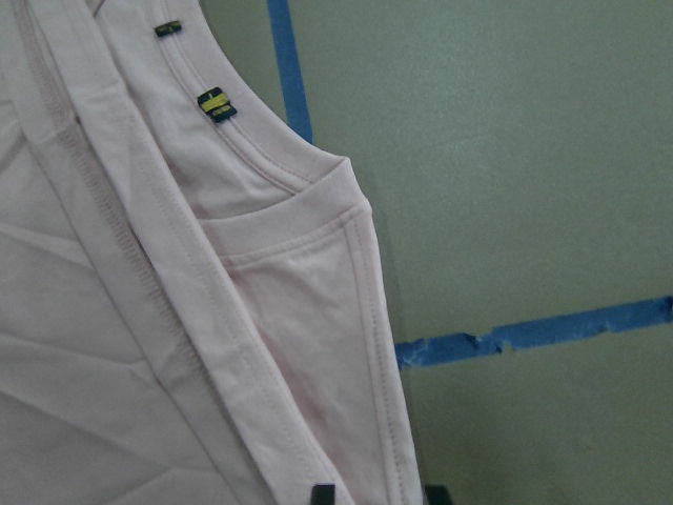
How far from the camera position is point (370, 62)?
0.221 metres

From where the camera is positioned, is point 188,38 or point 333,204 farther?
point 188,38

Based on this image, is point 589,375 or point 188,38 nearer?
point 589,375

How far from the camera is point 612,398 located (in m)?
0.175

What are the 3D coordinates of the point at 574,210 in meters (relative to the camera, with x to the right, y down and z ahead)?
(0.096, -0.016, 0.196)

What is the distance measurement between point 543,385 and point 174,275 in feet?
0.480

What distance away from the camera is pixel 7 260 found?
0.656 ft

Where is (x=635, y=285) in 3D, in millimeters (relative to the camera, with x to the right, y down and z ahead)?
(114, 13, 186)

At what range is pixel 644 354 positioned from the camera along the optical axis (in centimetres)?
17.9

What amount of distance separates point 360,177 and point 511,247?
68 mm

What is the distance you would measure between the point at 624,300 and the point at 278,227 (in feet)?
0.449

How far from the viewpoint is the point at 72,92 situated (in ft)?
0.730

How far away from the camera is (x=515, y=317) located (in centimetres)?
18.5

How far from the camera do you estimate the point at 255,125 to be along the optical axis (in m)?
0.213

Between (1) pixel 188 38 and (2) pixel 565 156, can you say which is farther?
(1) pixel 188 38

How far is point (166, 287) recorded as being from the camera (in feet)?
0.632

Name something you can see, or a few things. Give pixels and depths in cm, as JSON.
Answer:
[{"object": "shirt", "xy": [126, 316], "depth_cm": 19.1}]

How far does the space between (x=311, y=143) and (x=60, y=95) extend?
11.9cm
